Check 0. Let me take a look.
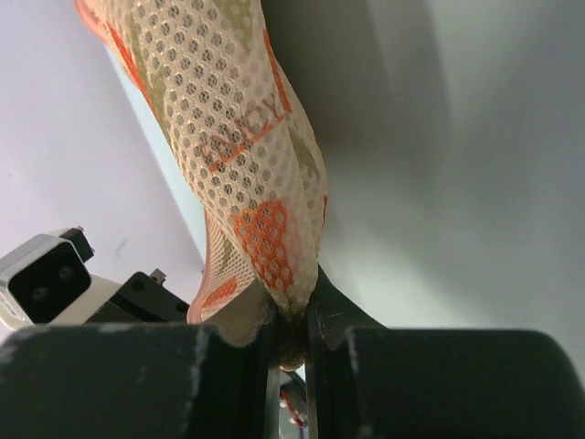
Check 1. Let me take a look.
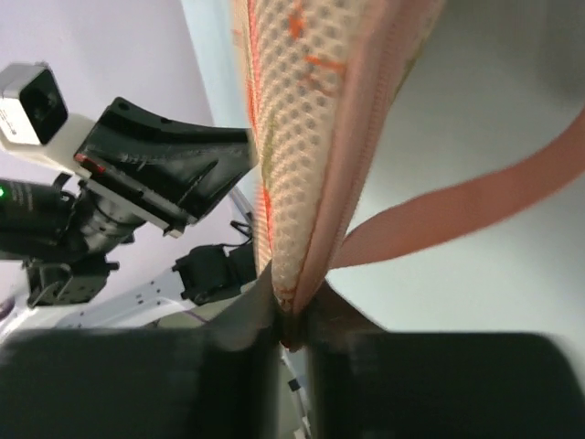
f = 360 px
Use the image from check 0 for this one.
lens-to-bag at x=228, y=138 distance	8.8 cm
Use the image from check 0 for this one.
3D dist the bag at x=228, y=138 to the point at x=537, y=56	7.5 cm
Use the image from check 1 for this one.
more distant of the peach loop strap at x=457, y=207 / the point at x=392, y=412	the peach loop strap at x=457, y=207
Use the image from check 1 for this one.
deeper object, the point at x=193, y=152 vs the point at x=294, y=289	the point at x=193, y=152
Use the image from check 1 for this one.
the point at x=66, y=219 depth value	30.2 cm
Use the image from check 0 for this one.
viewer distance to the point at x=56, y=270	22.1 cm
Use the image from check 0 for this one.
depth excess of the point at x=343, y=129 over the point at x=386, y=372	12.5 cm
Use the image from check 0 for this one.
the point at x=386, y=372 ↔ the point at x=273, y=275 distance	6.7 cm
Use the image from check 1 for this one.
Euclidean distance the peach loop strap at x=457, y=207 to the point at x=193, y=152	19.4 cm
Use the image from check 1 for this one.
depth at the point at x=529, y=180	14.0 cm
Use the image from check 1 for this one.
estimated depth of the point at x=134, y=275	85.8 cm
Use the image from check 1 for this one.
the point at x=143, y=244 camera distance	82.9 cm
